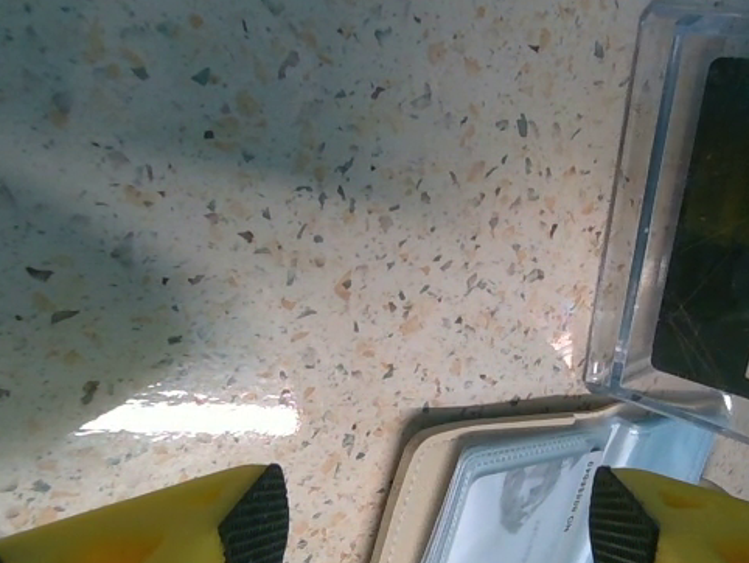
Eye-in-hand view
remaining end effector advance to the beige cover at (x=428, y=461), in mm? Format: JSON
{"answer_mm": 41}

